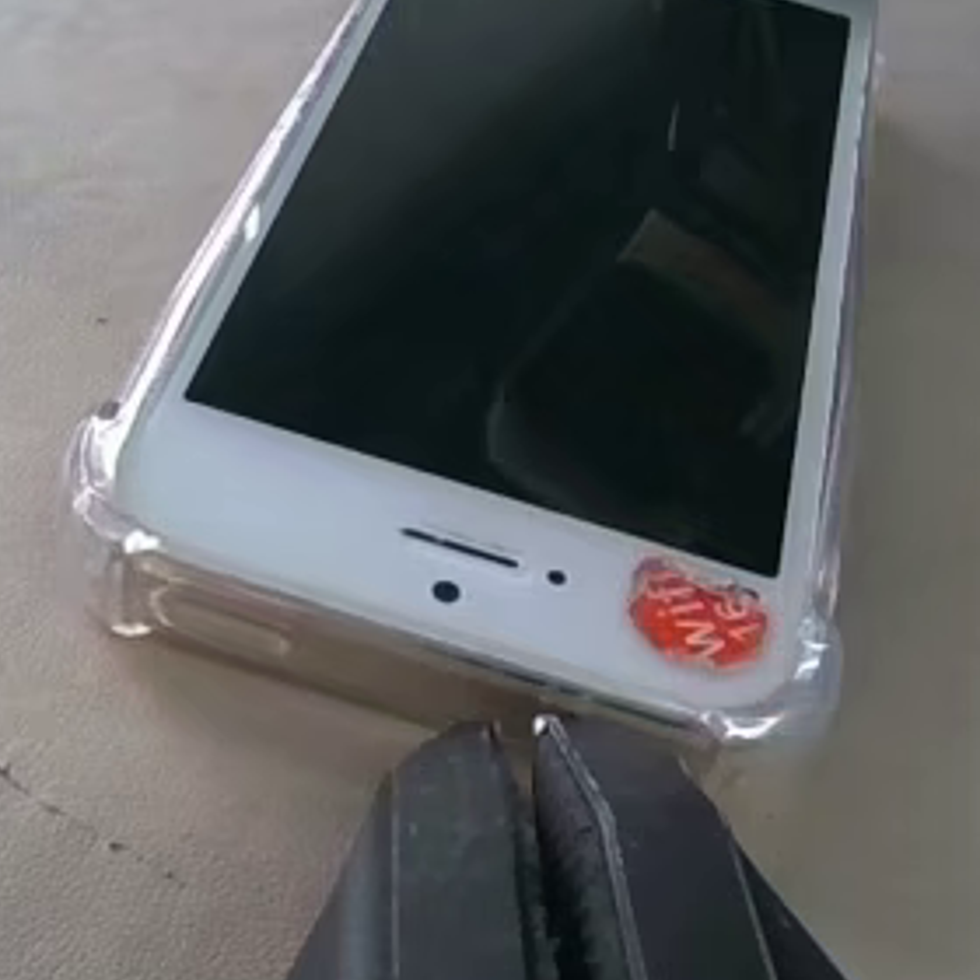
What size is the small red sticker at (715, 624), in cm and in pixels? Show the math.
Real span ≈ 1.0 cm
Endpoints: (631, 596), (764, 641)
Span in the image = √((764 - 631)² + (641 - 596)²) = 140 px
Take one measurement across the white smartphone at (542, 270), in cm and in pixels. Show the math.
Real span ≈ 5.8 cm
Endpoints: (254, 180), (842, 365)
Span in the image = √((842 - 254)² + (365 - 180)²) = 616 px
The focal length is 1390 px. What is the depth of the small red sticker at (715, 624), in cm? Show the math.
Depth = focal length · real span / span in the image = 1390 · 1.0 / 140 = 9.9 cm
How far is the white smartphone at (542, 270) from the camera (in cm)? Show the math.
Depth = focal length · real span / span in the image = 1390 · 5.8 / 616 = 13.1 cm
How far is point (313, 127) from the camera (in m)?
0.14
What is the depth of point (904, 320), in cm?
14.4
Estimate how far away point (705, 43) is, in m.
0.15
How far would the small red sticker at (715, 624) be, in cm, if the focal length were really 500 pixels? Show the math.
Depth = focal length · real span / span in the image = 500 · 1.0 / 140 = 3.6 cm
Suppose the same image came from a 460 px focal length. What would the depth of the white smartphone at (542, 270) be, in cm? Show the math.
Depth = focal length · real span / span in the image = 460 · 5.8 / 616 = 4.3 cm
